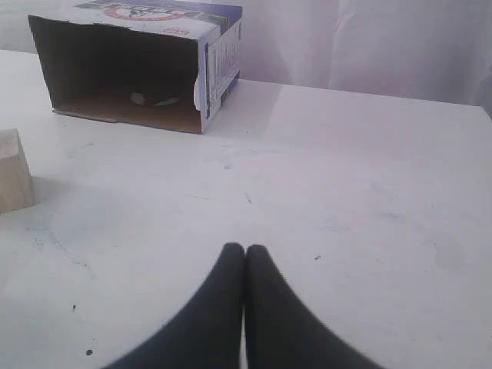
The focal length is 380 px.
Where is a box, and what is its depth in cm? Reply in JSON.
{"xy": [137, 66], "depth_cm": 70.4}
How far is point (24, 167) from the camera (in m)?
0.373
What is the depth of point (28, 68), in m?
0.723
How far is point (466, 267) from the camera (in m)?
0.354
